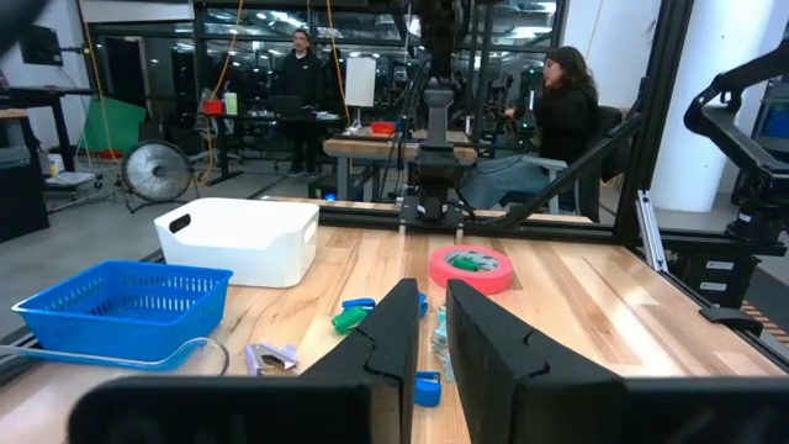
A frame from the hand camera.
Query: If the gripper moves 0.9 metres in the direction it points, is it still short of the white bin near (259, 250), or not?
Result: No
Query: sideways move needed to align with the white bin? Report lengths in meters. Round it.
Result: 0.18 metres to the left
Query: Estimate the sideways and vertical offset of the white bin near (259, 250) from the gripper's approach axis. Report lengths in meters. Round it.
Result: 0.18 metres to the left, 0.14 metres down
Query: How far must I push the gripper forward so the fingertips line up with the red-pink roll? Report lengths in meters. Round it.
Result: 0.38 metres
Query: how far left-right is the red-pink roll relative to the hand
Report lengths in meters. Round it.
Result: 0.11 metres to the right
